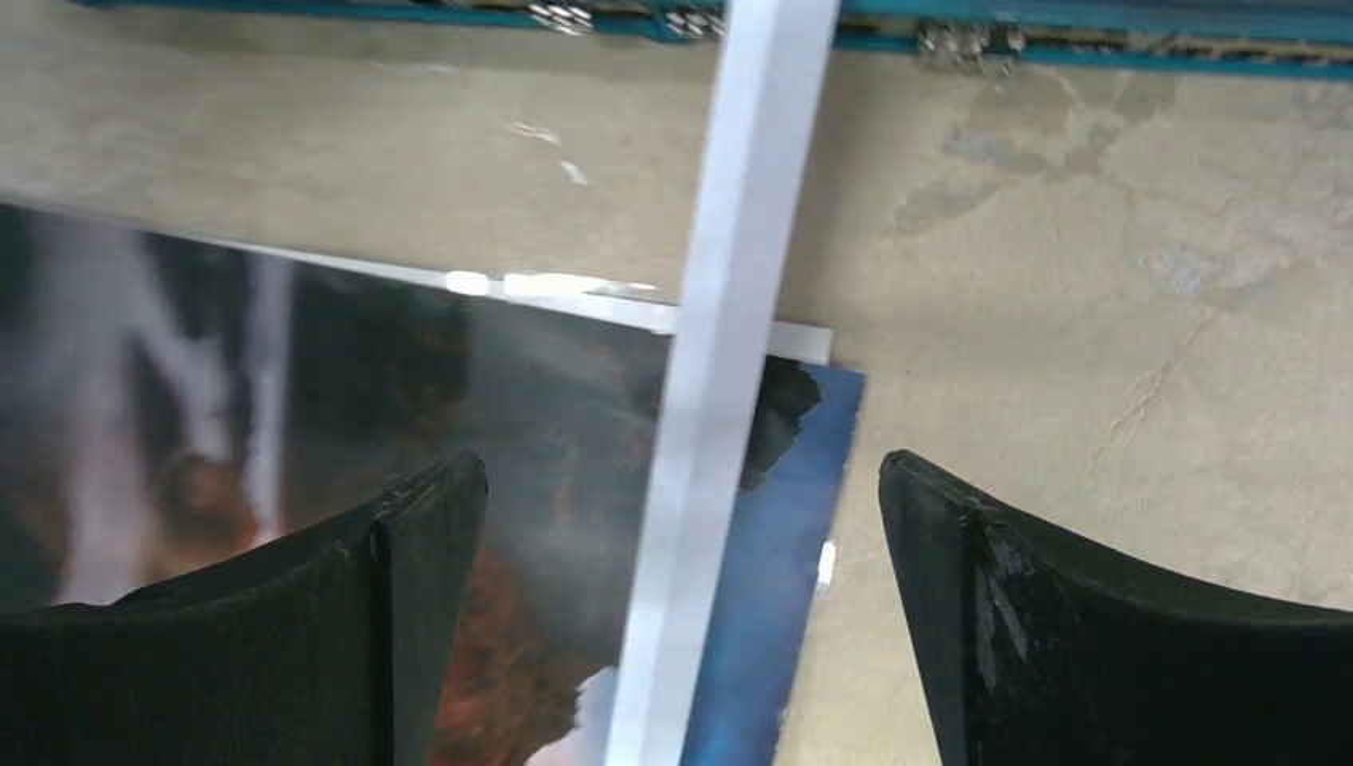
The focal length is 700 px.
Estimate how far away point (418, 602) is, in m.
0.112
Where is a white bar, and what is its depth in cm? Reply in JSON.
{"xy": [777, 43], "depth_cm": 15.9}
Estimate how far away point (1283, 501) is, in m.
0.222
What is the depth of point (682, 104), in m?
0.222
